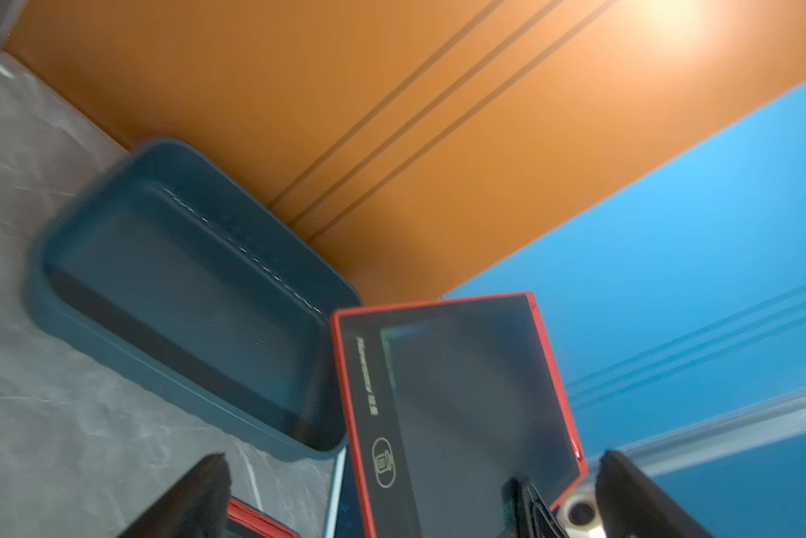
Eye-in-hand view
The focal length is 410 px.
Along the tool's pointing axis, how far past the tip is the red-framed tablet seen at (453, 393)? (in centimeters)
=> About 13.1 cm.
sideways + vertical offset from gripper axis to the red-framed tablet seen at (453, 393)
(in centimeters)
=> Right by 2.5 cm / down by 11.0 cm.
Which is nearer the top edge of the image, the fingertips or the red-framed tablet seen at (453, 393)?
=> The red-framed tablet seen at (453, 393).
